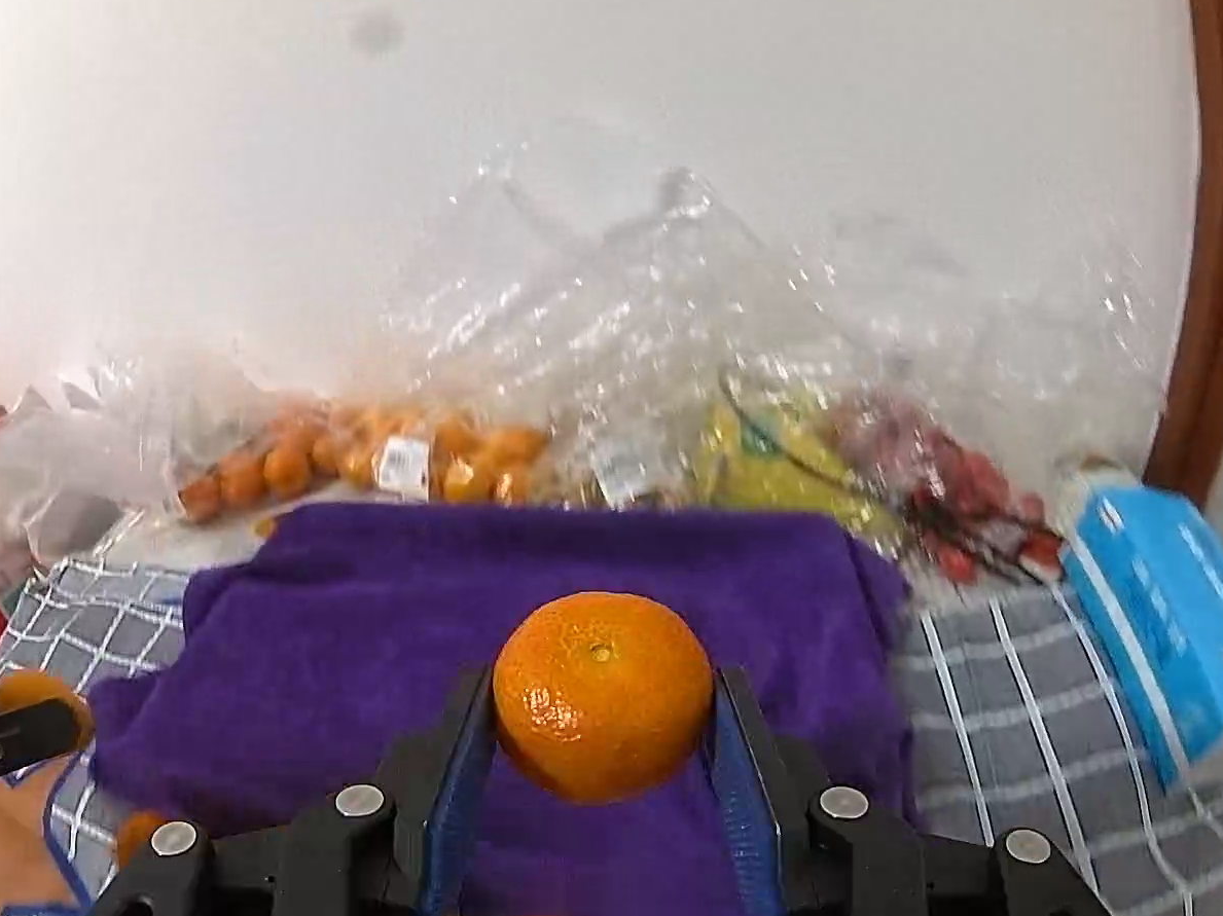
Query: Not the length, the width: how wide is the larger orange @ <603, 682> in centimetres? Roughly is fine.
Result: Approx. 4cm.
Query: Pick the farther one: the larger orange @ <603, 682> or the purple towel.
Result: The purple towel.
